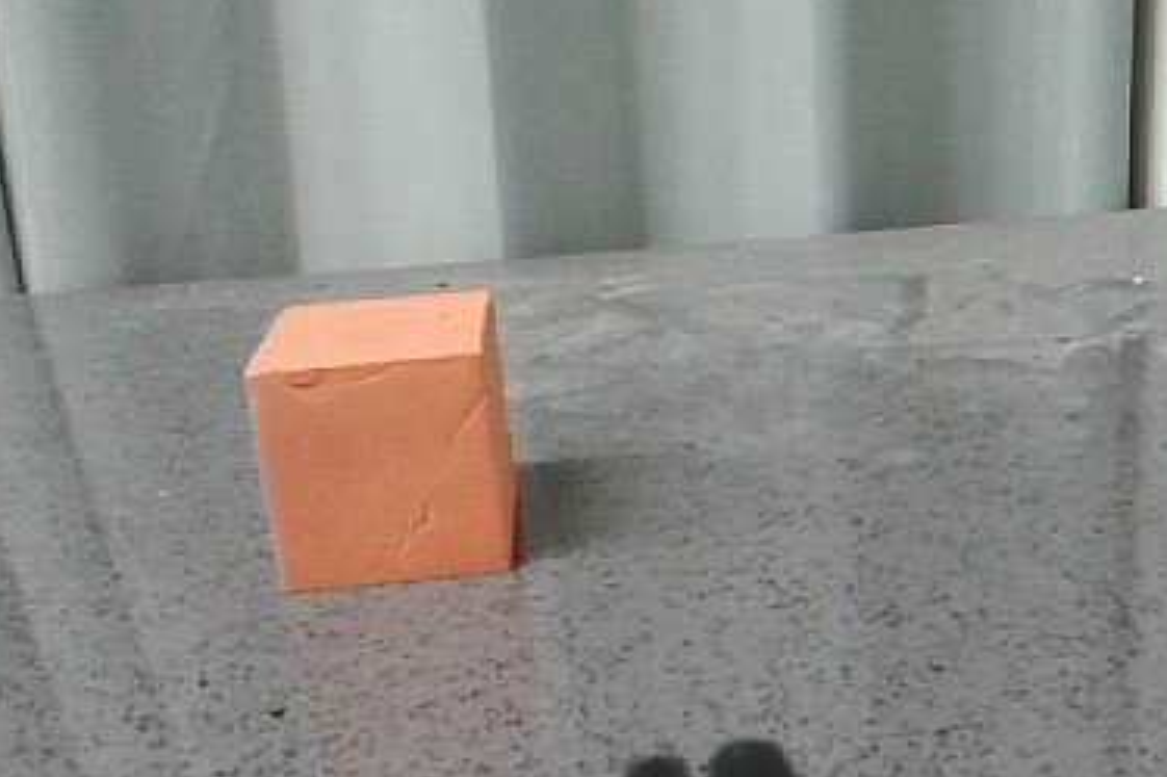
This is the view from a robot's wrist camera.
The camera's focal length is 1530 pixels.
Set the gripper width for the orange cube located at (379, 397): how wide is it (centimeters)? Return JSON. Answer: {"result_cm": 6}
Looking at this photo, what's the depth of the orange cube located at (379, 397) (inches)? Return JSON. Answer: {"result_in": 15}
